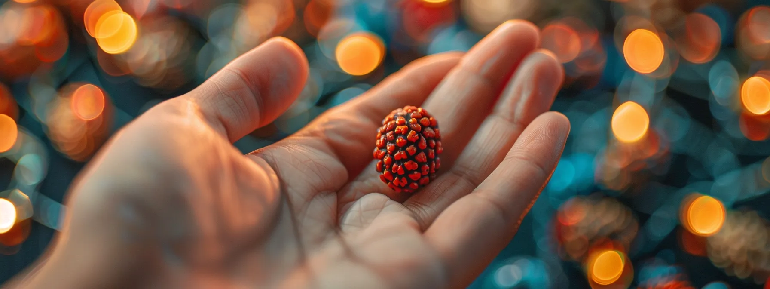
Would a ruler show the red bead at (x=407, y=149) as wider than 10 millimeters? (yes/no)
yes
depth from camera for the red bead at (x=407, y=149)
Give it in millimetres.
From where the picture was taken, the red bead at (x=407, y=149) is about 170 millimeters away.
